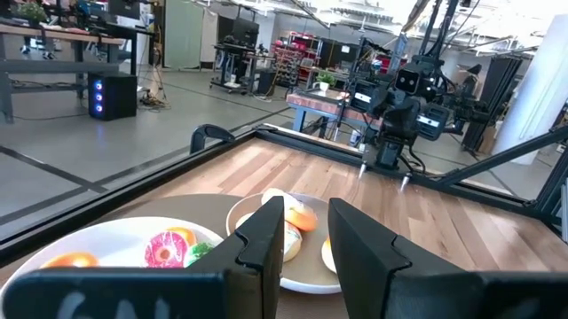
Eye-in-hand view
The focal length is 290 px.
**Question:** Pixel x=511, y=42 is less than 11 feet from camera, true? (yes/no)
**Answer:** no

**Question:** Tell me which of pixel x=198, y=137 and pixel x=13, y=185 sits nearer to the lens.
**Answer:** pixel x=198, y=137

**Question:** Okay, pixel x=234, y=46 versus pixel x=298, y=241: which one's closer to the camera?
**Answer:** pixel x=298, y=241

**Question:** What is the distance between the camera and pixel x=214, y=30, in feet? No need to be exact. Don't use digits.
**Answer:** twenty feet

